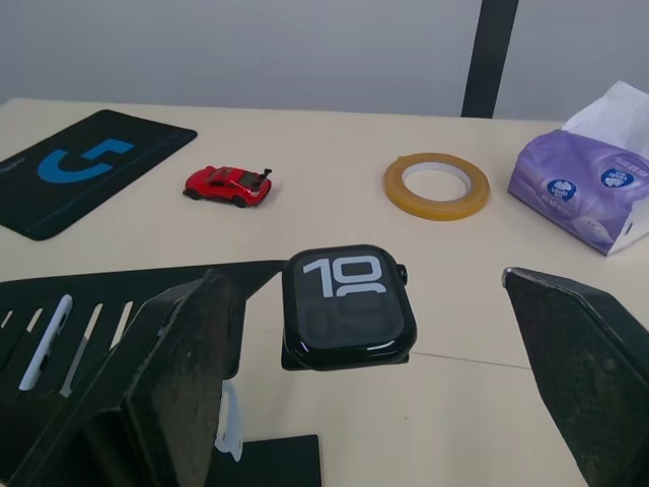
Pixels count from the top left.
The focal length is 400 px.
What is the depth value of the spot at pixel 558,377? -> approximately 79 mm
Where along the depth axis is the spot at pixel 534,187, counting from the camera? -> approximately 396 mm
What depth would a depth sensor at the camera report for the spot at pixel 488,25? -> approximately 606 mm
